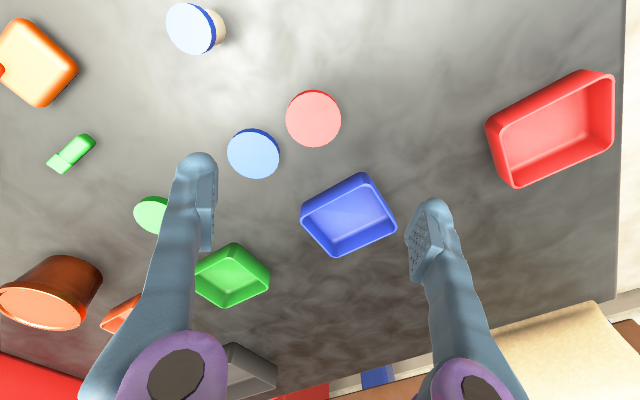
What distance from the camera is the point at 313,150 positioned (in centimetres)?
27.1

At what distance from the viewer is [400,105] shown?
0.246 metres

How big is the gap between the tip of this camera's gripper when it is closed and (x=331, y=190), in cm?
15.2

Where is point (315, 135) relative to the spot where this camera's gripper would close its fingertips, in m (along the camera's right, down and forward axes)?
(-0.004, -0.062, 0.115)

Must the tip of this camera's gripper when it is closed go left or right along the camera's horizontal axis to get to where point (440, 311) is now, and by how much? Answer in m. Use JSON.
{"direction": "right", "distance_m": 0.041}

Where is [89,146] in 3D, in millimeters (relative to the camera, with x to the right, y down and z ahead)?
(-224, -52, 252)

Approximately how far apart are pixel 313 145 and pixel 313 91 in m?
0.050

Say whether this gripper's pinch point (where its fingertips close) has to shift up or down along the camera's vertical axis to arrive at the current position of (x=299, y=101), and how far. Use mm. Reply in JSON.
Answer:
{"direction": "up", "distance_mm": 88}

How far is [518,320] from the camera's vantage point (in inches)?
18.55

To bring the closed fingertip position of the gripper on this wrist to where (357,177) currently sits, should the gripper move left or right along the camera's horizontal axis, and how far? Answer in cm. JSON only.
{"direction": "right", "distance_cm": 4.0}

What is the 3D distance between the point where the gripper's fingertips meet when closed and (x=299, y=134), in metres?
0.132

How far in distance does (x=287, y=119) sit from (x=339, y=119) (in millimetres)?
49

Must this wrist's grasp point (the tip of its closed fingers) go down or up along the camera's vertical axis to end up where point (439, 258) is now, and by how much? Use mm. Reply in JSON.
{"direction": "down", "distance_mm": 24}

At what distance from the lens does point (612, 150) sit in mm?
278

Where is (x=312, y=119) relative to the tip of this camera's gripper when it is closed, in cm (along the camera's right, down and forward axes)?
(-0.7, -7.5, 10.6)

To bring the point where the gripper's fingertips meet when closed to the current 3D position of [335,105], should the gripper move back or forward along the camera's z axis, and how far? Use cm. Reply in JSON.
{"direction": "forward", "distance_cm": 9.9}

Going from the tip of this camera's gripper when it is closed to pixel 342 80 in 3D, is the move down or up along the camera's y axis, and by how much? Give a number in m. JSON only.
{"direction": "up", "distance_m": 0.107}

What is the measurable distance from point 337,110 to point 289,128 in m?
0.048

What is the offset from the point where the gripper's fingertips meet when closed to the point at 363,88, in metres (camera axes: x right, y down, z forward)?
(0.040, -0.101, 0.101)

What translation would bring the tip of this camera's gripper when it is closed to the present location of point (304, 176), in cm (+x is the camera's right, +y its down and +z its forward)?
(-1.7, -2.6, 15.3)
